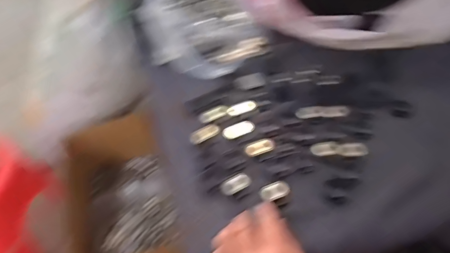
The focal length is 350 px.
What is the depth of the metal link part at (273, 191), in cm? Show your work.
Endpoints: (260, 196), (288, 185)
True size ≈ 3.8 cm
Apparent size = sqrt((288 - 260)^2 + (196 - 185)^2) = 30 px
Depth = focal length * true size / apparent size = 350 * 3.8 / 30 = 44.3 cm
